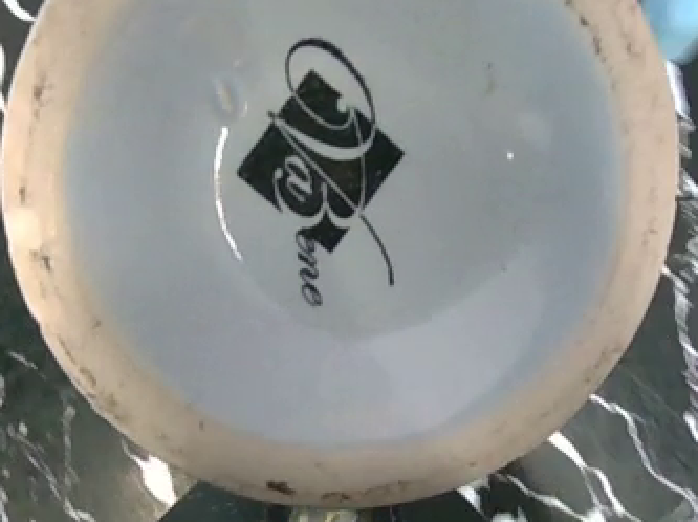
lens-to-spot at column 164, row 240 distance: 9 centimetres
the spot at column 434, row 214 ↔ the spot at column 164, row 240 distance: 3 centimetres
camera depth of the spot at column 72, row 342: 9 centimetres
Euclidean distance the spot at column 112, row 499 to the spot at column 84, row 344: 26 centimetres
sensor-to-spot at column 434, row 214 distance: 10 centimetres
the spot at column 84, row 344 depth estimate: 9 centimetres
